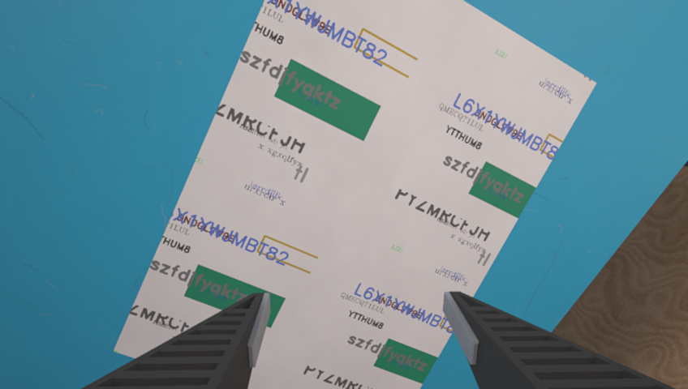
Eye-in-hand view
[INFO] Fingers up or down in cam image for the surface at (33, 82): up
[INFO] claw tip to the sheet of paper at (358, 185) distance (centimeters): 11.3
[INFO] the surface at (133, 2) left/right of gripper: left
[INFO] offset from gripper axis to the surface at (645, 20) (centimeters; positive means right and up): (19.4, 12.1)
[INFO] gripper advance to level with the surface at (133, 2) (centimeters): 10.5
[INFO] the surface at (33, 82) left or right of hand: left
